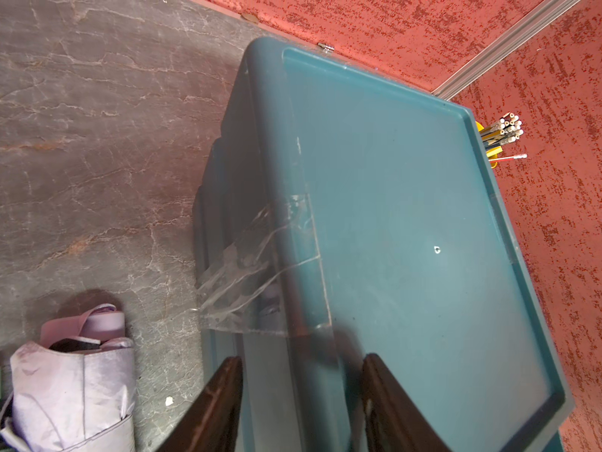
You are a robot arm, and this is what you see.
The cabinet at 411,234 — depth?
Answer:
13.4 cm
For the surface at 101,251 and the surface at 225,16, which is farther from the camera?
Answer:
The surface at 225,16
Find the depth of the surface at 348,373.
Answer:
9.2 cm
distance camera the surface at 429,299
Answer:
12.8 cm
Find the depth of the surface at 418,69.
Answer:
64.1 cm
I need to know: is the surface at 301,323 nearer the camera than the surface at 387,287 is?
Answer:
Yes
